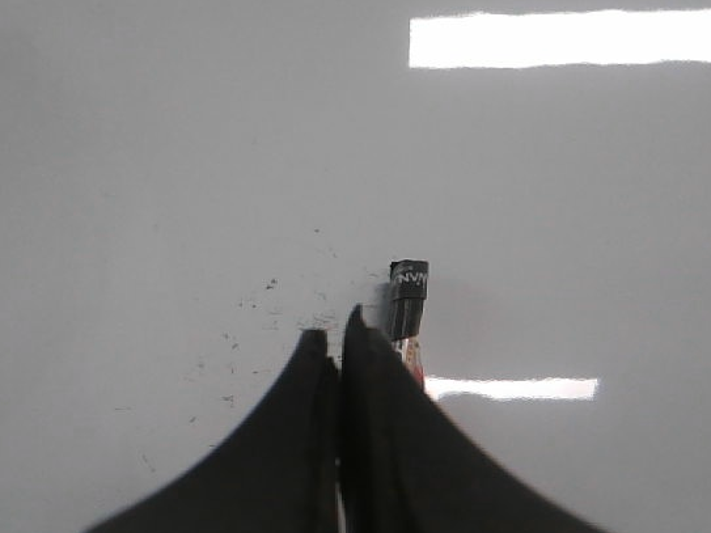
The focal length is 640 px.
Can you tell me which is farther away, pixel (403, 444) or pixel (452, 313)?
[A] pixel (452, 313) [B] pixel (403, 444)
A
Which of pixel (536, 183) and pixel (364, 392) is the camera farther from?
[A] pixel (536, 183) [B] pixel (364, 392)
A
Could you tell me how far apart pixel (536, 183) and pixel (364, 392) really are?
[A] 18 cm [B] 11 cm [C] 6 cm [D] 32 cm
D
